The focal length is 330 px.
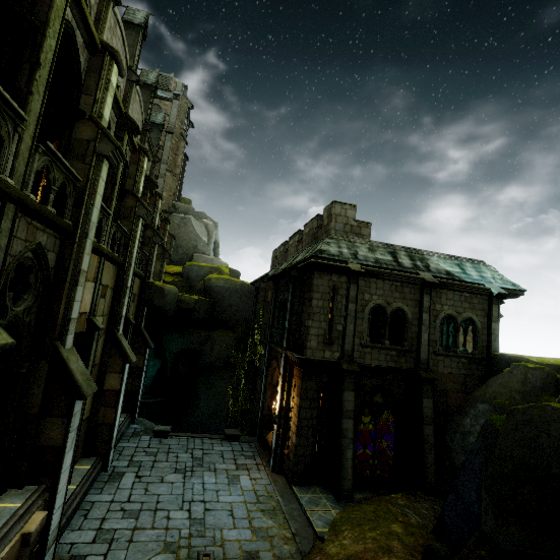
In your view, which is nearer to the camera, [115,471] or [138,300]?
[115,471]

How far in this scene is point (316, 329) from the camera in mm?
14507

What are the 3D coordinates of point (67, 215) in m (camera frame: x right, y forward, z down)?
(-5.61, 8.39, -1.70)

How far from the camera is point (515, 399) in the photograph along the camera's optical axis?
1291 centimetres

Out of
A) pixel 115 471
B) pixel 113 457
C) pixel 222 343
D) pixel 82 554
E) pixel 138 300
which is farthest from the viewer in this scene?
pixel 222 343

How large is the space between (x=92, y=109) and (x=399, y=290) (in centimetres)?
1383

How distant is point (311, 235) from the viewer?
64.7ft

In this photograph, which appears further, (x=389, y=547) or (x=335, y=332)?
(x=335, y=332)

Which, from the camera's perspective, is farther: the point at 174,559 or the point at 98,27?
the point at 98,27

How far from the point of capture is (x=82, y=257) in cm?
871

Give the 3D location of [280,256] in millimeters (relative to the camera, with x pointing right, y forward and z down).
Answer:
(-39, 27328, -1997)

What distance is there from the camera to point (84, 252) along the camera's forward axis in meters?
8.74

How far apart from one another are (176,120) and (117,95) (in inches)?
1160

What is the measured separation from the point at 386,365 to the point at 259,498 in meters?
7.65

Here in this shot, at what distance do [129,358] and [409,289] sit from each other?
43.0ft

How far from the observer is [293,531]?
11.3m

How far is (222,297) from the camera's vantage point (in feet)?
88.7

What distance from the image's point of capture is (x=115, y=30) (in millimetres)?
17902

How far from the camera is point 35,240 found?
7088 mm

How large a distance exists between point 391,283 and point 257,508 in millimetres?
10847

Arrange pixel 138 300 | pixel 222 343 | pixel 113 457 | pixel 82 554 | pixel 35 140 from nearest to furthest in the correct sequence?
pixel 35 140, pixel 82 554, pixel 113 457, pixel 138 300, pixel 222 343

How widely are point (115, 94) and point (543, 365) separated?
66.2ft

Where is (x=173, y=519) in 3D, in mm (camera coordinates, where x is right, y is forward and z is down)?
(-3604, 11034, 8047)
